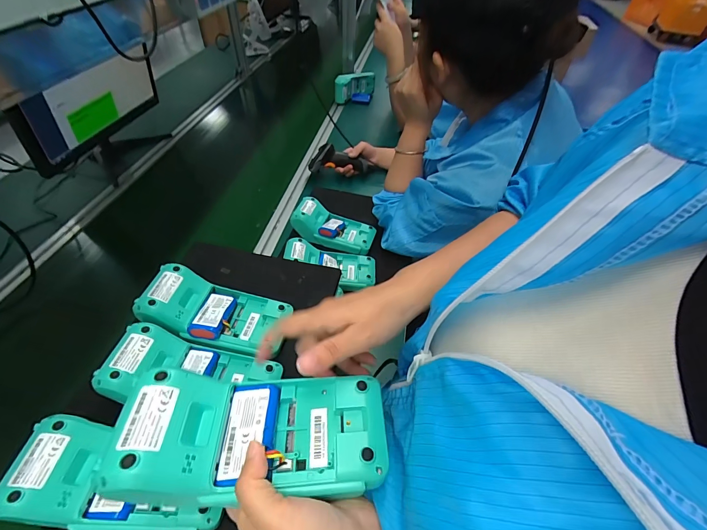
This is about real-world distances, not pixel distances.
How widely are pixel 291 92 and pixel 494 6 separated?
1458mm

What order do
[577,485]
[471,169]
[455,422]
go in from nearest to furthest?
1. [577,485]
2. [455,422]
3. [471,169]

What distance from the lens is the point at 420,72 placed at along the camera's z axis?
1.619 ft

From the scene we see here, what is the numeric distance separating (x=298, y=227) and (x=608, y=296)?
59.0 centimetres

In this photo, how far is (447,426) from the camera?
0.180 metres

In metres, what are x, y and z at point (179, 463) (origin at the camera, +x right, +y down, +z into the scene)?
(-0.106, 0.122, 0.204)

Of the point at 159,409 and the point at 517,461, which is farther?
the point at 159,409

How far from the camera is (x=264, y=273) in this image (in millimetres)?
510

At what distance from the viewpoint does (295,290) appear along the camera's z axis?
19.74 inches

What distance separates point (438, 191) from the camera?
0.541 metres

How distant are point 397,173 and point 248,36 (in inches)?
46.24

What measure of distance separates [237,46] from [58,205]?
94.7 centimetres

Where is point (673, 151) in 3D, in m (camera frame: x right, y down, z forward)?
(0.138, -0.049, 0.144)

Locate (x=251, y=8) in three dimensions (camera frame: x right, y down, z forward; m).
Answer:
(-0.392, -0.989, 1.288)

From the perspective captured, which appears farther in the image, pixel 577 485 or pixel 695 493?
pixel 577 485

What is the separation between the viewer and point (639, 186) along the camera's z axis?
0.144 m

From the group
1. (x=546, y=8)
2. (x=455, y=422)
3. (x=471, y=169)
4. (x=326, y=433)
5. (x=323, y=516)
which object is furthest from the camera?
(x=471, y=169)

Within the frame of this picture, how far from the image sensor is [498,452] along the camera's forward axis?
15.0 centimetres

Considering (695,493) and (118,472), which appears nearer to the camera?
(695,493)

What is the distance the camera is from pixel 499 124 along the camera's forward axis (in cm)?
49.9

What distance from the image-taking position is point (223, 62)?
137.7 cm

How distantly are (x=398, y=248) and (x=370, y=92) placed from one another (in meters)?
0.810

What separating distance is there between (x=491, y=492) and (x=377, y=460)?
0.288ft
